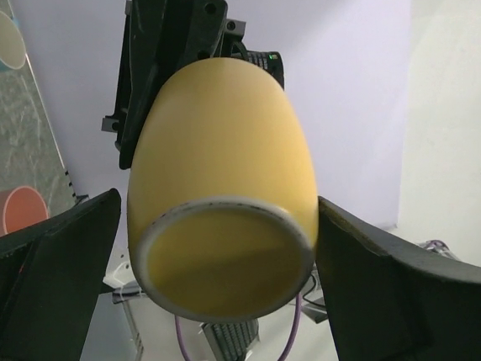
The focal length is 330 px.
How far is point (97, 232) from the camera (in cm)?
12.5
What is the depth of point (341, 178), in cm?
92.2
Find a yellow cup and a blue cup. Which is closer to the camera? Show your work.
Yellow cup: pixel (222, 190), depth ≈ 8.8 cm
Blue cup: pixel (5, 54), depth ≈ 49.2 cm
Comparison: 8.8 < 49.2
Closer: yellow cup
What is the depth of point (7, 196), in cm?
39.0
